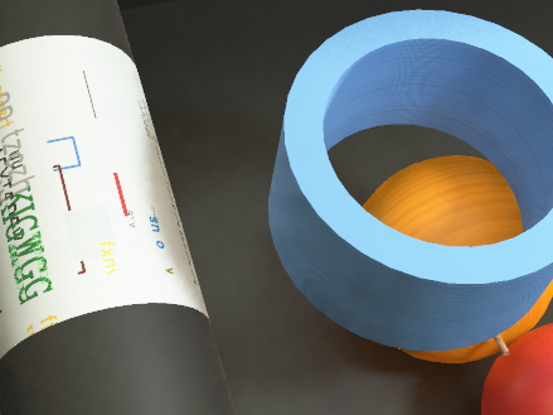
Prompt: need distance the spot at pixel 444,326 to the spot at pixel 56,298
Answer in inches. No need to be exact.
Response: 5 inches.

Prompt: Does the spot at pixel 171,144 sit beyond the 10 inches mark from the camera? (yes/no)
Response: Yes.

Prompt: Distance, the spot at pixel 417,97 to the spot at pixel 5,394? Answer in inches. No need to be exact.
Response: 7 inches.

